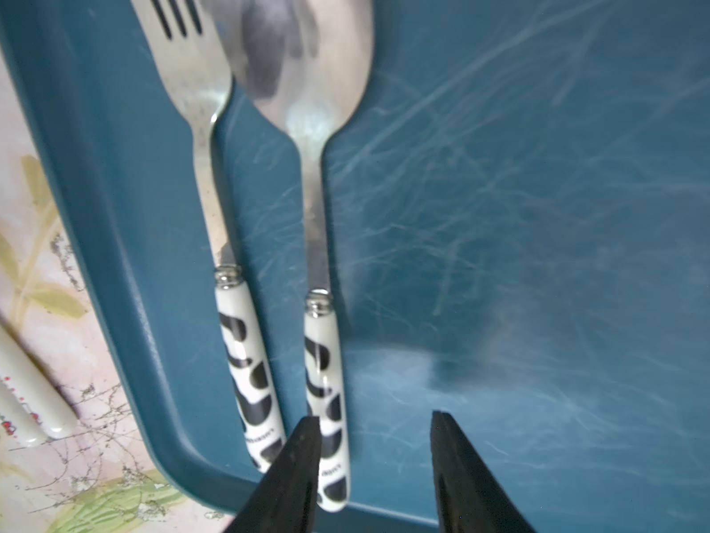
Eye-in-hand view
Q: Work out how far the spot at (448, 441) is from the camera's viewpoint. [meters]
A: 0.079
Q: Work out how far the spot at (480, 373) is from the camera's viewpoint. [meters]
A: 0.105
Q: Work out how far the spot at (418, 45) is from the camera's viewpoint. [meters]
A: 0.075
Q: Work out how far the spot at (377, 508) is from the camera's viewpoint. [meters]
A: 0.146
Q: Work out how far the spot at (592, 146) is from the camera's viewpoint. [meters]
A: 0.074
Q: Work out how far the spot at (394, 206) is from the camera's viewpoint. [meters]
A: 0.091
